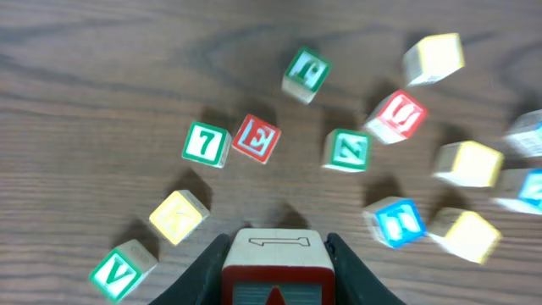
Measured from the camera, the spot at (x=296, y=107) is 25.2cm away.
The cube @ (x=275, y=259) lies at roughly 7.4cm from the camera.
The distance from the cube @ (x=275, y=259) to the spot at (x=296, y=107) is 19.2cm.
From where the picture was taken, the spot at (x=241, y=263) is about 7.2cm away.
